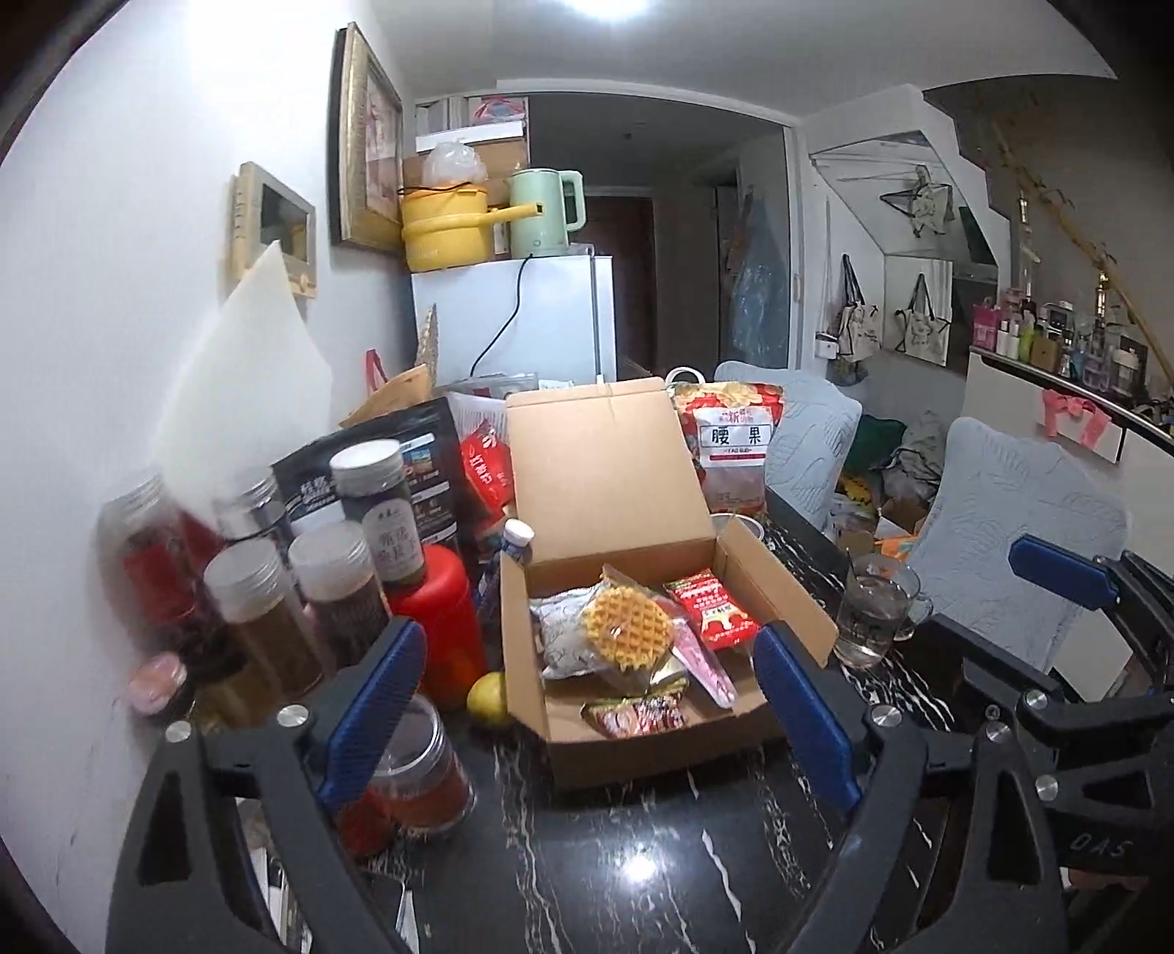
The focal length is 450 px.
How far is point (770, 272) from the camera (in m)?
1.955
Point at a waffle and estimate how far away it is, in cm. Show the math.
Location: (629, 630)
Edge pixels: (595, 596), (659, 660)
Size in pixels = √((659 − 595)² + (660 − 596)²) = 91 px
True size ≈ 8.7 cm
Distance from the camera = focal length × true size / size in pixels = 450 × 8.7 / 91 = 43.0 cm
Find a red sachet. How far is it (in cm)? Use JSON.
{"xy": [723, 624], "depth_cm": 43.0}
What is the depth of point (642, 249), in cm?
353.6
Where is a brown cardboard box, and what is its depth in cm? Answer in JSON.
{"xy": [503, 157], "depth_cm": 98.8}
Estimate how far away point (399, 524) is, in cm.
32.8
